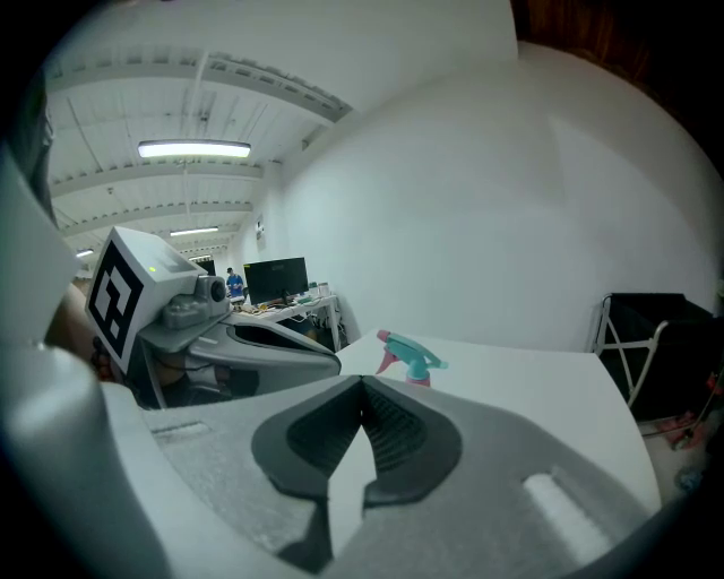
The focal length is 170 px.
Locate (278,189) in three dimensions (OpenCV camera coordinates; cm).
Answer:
(-130.2, -150.3, 217.3)

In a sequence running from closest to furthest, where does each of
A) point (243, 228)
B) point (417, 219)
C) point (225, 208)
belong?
point (417, 219) → point (225, 208) → point (243, 228)

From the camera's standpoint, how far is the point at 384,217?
52.16 inches

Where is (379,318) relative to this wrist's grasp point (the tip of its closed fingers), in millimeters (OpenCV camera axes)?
(135, 217, 1488)

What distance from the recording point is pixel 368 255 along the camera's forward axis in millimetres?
1508

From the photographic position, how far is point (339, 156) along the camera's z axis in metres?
1.436

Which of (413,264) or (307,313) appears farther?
(307,313)

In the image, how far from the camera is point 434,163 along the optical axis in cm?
97.6

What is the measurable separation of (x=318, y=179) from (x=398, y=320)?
1.732m

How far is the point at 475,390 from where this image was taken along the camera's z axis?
30.7cm

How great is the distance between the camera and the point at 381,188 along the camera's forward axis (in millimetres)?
1272

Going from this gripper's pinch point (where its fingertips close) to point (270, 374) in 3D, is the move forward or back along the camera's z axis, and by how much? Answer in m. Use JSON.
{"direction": "back", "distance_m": 0.020}

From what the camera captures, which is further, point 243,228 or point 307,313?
point 243,228

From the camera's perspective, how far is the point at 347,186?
4.809 ft

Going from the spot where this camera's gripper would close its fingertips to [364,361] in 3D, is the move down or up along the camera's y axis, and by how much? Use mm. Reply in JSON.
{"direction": "down", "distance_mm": 167}

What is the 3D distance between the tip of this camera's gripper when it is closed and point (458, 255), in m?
1.160

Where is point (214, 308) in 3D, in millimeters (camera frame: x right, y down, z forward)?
(-126, 15, 114)

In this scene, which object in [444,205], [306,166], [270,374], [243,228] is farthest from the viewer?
[243,228]

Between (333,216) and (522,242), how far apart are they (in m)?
1.609

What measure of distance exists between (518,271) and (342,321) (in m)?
1.704

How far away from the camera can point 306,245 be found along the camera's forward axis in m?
2.059

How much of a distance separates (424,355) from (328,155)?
81.22 inches

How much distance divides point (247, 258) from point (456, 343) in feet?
15.344

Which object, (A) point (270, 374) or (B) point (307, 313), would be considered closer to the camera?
(A) point (270, 374)

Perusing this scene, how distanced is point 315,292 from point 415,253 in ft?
3.428

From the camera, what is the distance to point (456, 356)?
1.483 ft

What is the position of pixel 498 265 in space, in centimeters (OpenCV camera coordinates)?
(81.3, -15.2, 89.2)
